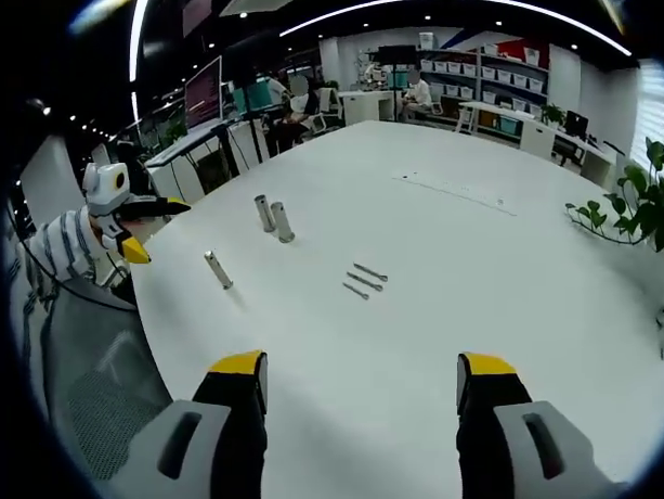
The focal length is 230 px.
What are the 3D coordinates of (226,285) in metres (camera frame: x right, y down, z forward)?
(-0.155, 0.052, 0.309)

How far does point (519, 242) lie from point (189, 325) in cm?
52.5

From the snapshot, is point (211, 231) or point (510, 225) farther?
point (211, 231)

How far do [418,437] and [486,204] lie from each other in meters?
0.42

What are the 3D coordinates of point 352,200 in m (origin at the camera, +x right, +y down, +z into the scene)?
(0.039, -0.096, 0.436)

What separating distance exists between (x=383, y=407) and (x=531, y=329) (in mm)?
196

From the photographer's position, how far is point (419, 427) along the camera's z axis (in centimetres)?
14.6

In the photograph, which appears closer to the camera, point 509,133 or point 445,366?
point 445,366

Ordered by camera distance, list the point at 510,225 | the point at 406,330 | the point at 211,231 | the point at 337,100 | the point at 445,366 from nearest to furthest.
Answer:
the point at 445,366, the point at 406,330, the point at 510,225, the point at 211,231, the point at 337,100

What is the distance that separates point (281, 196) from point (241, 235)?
138mm

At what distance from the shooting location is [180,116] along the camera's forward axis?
3.06m

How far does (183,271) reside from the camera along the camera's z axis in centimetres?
35.4

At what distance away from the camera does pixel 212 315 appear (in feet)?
0.90

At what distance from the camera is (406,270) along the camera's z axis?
0.29m

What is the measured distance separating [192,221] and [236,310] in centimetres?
34.3

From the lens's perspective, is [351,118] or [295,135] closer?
[295,135]

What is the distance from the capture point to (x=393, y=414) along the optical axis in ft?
0.53

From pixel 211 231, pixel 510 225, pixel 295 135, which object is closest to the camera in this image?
pixel 510 225

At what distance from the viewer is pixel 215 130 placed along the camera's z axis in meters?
0.58

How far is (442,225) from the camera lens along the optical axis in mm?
344

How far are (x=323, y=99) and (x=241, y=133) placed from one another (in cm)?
161.9

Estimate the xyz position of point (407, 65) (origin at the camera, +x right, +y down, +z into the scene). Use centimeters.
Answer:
(152.8, -400.8, 357.6)

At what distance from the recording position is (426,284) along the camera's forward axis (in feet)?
0.87
